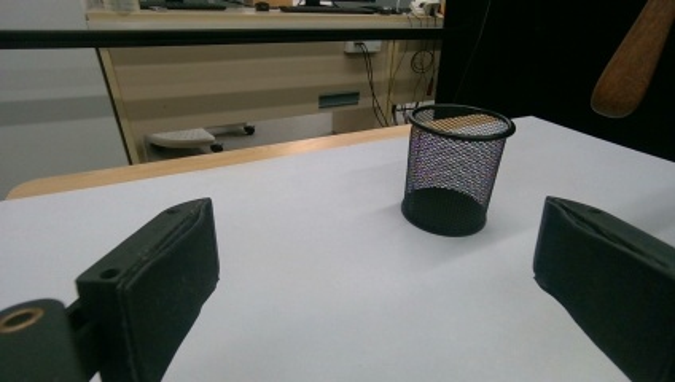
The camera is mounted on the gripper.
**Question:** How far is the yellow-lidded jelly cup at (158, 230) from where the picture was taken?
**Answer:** no yellow-lidded jelly cup visible

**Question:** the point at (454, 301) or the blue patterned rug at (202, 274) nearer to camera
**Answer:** not found

